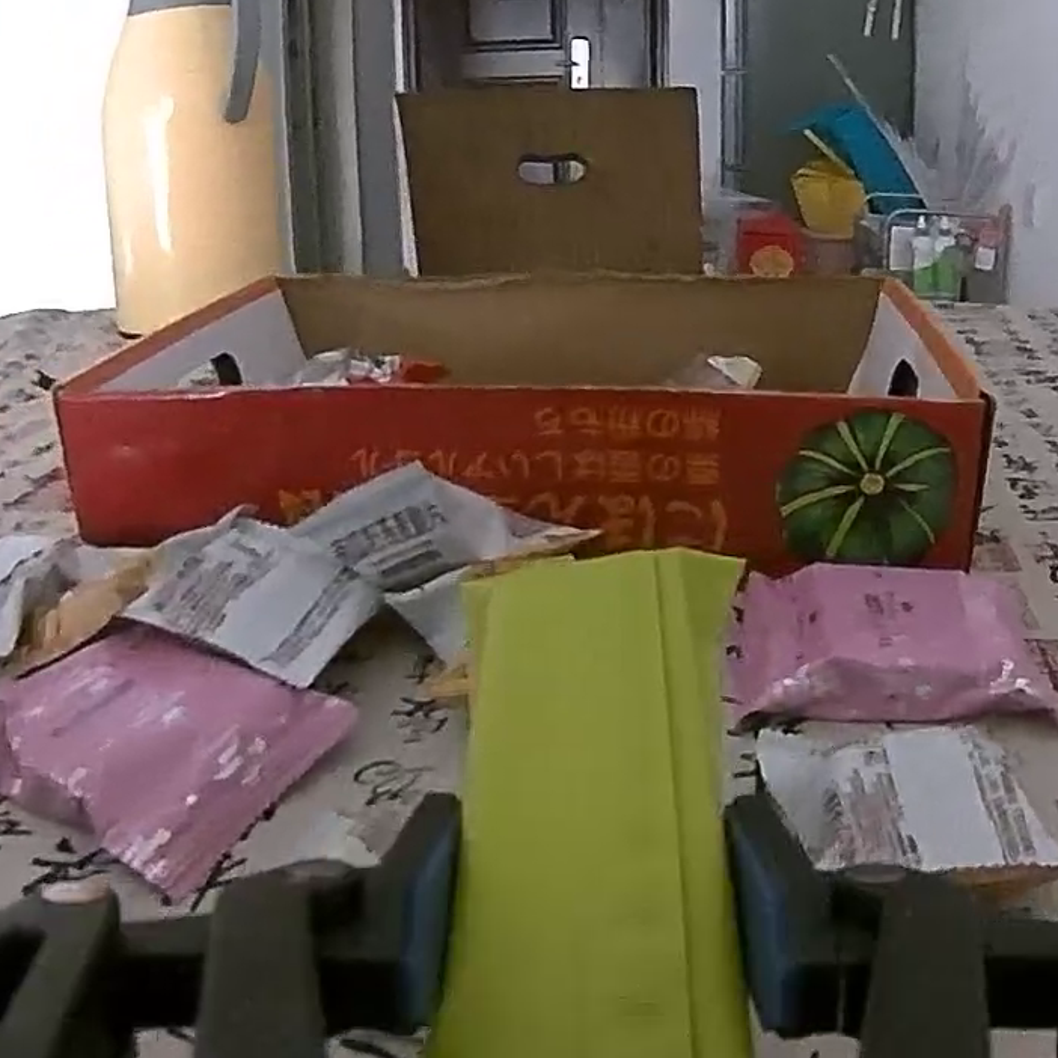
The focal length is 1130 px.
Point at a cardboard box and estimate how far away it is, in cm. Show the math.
Location: (520, 180)
Endpoints: (408, 182), (699, 178)
Size in the image = sqrt((699 - 408)**2 + (182 - 178)**2) = 291 px
Real size ~ 37.9 cm
Depth = focal length * real size / size in the image = 1130 * 37.9 / 291 = 147.2 cm
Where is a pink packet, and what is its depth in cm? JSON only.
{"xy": [152, 745], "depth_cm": 25.9}
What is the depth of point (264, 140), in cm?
77.6
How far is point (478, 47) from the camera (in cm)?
468.1
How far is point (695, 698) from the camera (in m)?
0.150
